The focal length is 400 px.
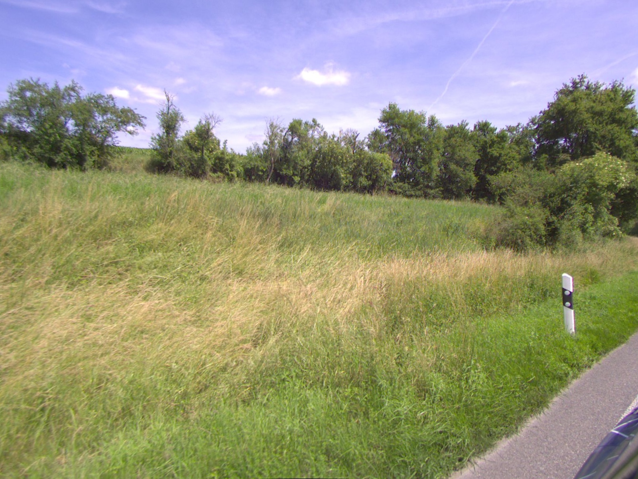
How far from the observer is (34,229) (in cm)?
632

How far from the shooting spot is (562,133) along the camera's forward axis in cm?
3472

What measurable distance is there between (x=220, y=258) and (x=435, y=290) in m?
4.26

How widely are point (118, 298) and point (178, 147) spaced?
71.6ft

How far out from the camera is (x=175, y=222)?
353 inches

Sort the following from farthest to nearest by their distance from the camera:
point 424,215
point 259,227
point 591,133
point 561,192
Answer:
point 591,133 → point 561,192 → point 424,215 → point 259,227

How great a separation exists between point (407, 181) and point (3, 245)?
40645 millimetres

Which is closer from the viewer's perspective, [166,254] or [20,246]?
[20,246]

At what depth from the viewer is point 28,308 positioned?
15.4 feet

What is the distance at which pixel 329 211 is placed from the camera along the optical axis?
483 inches

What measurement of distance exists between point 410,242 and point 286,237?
14.5 ft

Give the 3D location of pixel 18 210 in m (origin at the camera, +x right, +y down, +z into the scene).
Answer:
(-5.50, -0.51, 7.06)

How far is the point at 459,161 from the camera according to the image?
4855 cm

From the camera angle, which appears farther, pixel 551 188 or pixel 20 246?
pixel 551 188

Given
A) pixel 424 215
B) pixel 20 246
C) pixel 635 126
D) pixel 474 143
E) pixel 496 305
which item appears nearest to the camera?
pixel 20 246

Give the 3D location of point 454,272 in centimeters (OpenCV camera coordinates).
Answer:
(292, 69, 866)

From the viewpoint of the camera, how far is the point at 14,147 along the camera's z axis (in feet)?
71.3

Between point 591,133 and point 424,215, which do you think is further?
point 591,133

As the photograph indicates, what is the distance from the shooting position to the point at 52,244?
6.45 m

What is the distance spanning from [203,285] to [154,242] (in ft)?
5.75

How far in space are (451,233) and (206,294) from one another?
472 inches

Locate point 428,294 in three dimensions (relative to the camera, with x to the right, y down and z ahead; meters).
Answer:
(1.89, 0.91, 6.97)

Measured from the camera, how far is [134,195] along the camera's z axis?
28.8ft
